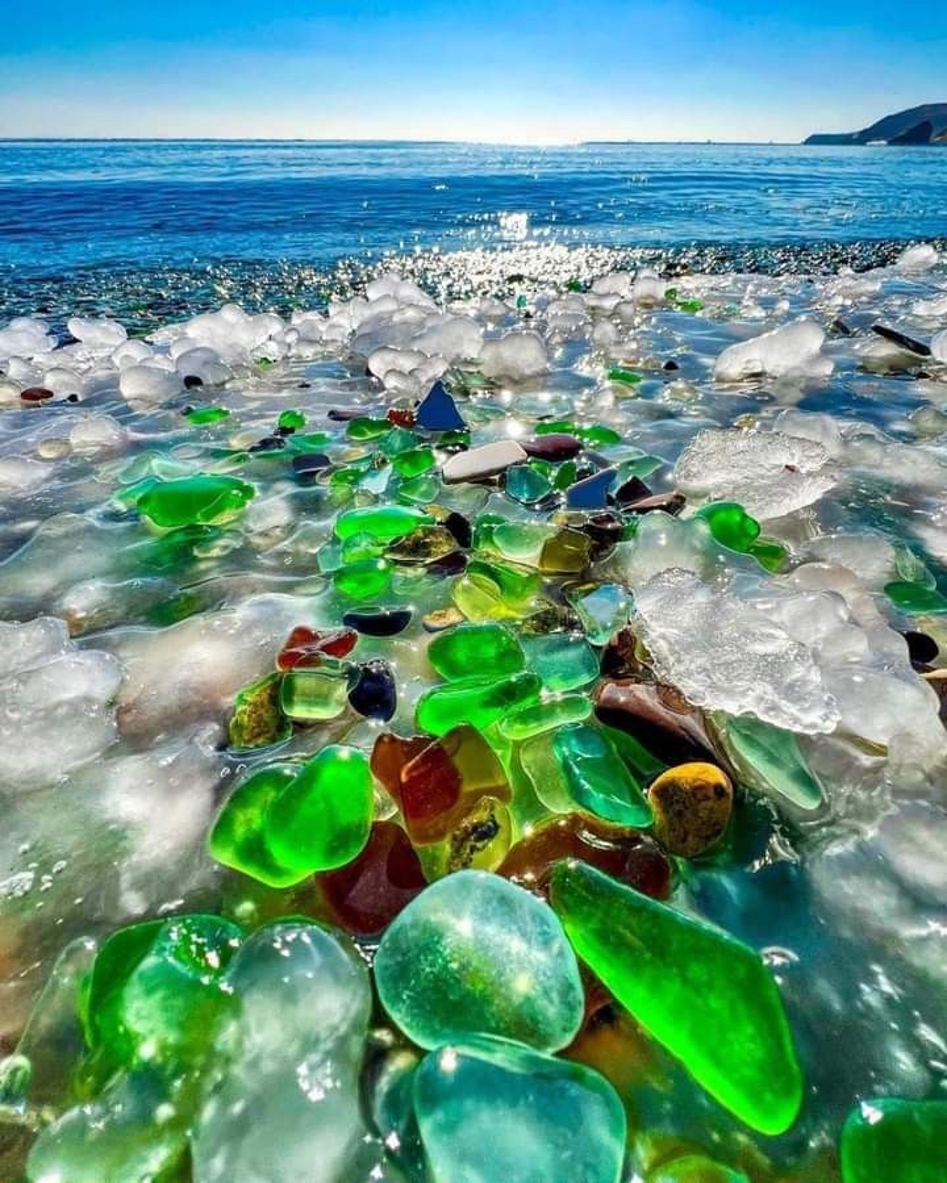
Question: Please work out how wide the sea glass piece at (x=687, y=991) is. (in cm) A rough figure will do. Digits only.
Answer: 2

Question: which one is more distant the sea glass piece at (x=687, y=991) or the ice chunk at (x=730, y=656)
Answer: ice chunk

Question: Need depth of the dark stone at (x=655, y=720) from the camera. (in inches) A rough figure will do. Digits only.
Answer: 7

